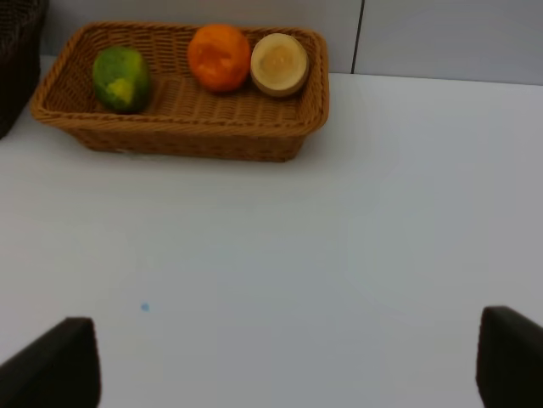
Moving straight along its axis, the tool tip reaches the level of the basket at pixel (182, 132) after 14.9 inches.
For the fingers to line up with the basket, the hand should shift 3.4 inches left.
